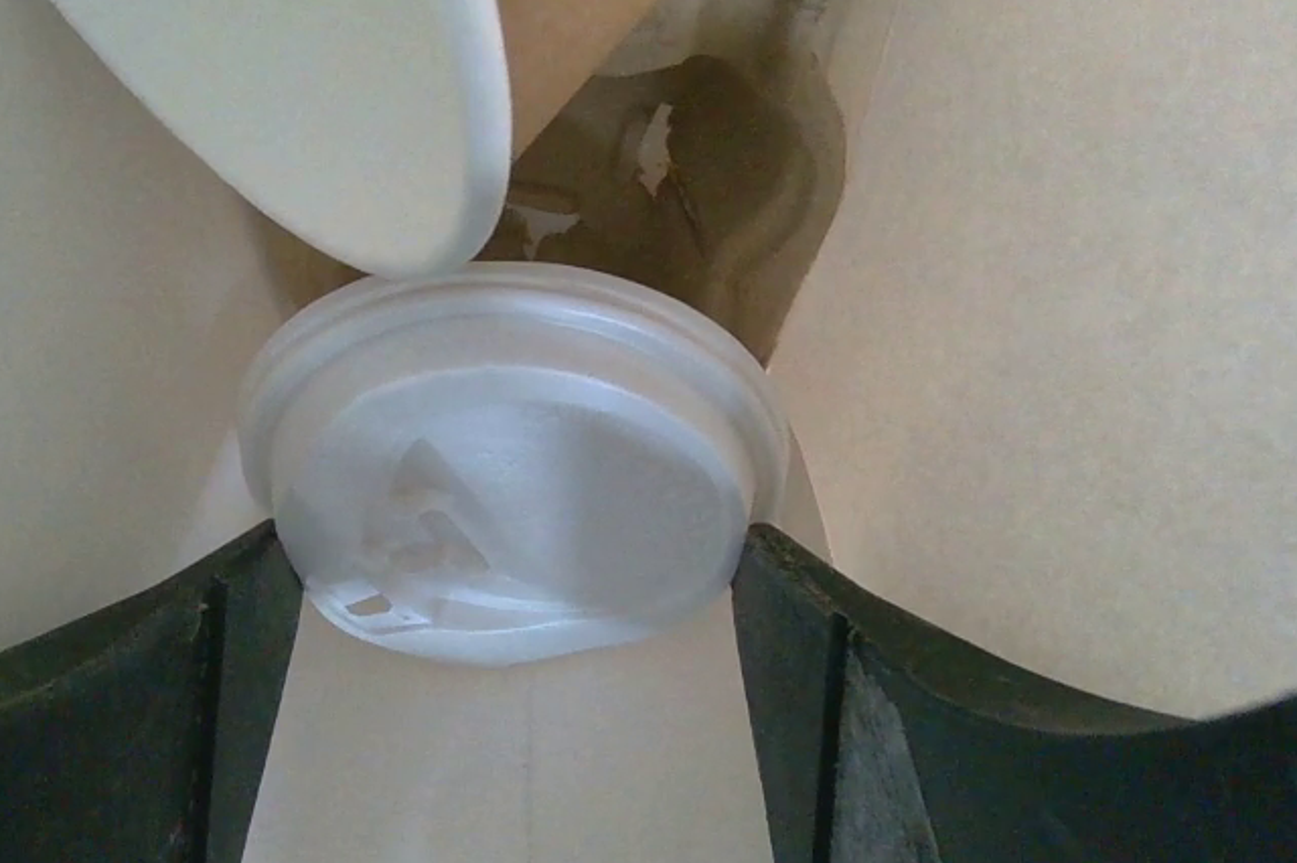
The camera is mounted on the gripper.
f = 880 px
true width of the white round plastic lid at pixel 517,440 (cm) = 8.0
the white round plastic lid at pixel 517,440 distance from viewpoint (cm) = 12.2
